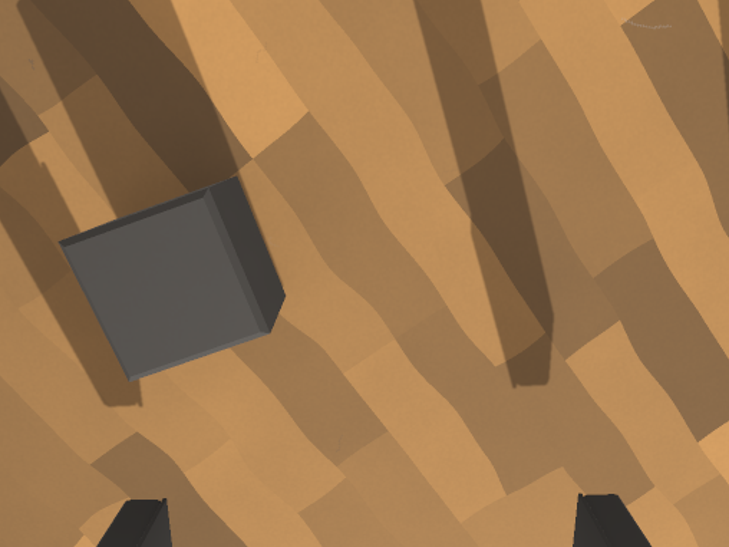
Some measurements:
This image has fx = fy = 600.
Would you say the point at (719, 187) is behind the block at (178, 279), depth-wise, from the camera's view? Yes.
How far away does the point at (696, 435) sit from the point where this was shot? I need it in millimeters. Depth: 131 mm.
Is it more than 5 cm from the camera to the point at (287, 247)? Yes.
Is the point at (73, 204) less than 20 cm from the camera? Yes.
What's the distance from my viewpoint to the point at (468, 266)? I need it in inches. Looks like 4.8 in.
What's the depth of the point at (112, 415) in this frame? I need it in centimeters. Close to 12.8 cm.
